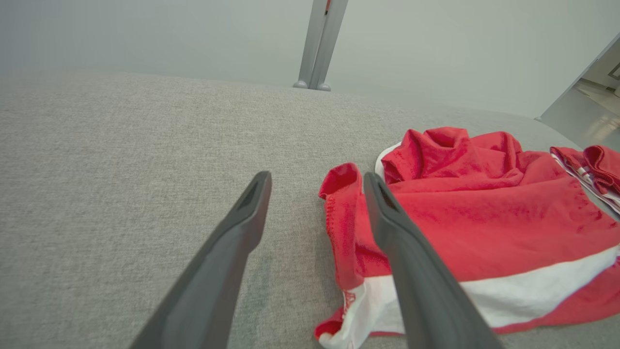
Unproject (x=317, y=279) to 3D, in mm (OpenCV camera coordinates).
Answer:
(4, 70, 146)

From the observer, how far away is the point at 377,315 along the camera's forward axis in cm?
11.4

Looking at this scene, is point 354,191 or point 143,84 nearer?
point 354,191

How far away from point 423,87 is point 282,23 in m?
0.462

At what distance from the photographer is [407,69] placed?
0.667 meters

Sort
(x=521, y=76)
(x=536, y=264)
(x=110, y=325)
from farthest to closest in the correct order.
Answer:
1. (x=521, y=76)
2. (x=536, y=264)
3. (x=110, y=325)

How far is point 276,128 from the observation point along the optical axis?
244 millimetres

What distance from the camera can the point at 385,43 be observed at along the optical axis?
0.603 meters

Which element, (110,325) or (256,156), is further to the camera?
(256,156)

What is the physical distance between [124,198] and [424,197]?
0.198m

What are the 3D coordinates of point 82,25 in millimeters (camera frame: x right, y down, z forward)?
(-463, -284, 446)

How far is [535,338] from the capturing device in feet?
0.497

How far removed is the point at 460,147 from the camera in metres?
0.187

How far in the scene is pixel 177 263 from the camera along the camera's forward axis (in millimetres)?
134

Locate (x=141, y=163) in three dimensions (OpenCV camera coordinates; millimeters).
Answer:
(-128, -2, 175)

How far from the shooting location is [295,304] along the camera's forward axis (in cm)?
13.3

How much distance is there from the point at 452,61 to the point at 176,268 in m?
0.818

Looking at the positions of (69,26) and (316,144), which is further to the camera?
(69,26)

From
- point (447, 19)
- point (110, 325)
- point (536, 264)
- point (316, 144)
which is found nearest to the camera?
point (110, 325)

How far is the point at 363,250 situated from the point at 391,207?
0.045m

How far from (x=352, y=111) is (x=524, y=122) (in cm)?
42.0

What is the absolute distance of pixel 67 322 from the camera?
0.104m

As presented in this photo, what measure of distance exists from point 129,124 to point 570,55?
3.958 ft
